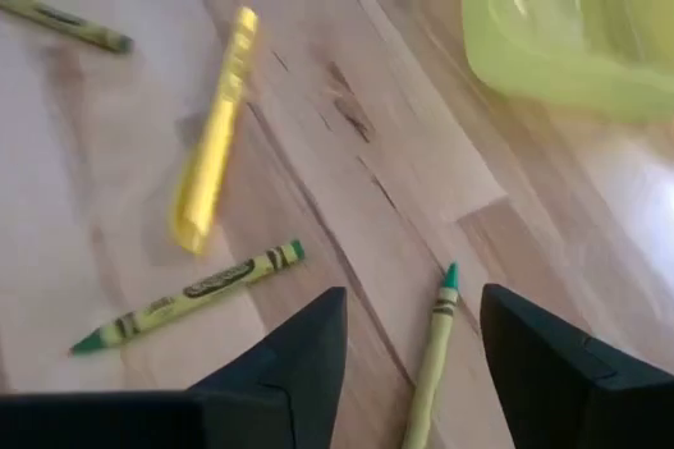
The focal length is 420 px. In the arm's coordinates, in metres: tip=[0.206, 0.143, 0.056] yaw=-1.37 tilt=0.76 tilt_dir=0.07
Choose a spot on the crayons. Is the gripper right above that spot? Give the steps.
Crayons: pixel (432, 346)
Going straight down, the gripper lands at: (378, 340)
Offset right in the image: about 0.022 m
Offset up in the image: about -0.002 m
Image right, in the arm's axes = (cos(yaw), sin(yaw)) = (cos(-1.37), sin(-1.37)) = (0.199, -0.980)
Image up, in the arm's axes = (-sin(yaw), cos(yaw)) = (0.980, 0.199)
Move = offset right * image right + offset up * image up = 0.022 * (0.199, -0.980) + (-0.002) * (0.980, 0.199) = (0.002, -0.022) m
New position = tip + move = (0.206, 0.143) + (0.002, -0.022) = (0.208, 0.121) m
Length of the move = sqrt(0.002^2 + (-0.022)^2) = 0.022 m
Lined up (within 0.02 m)? 0.022 >= 0.02, so no
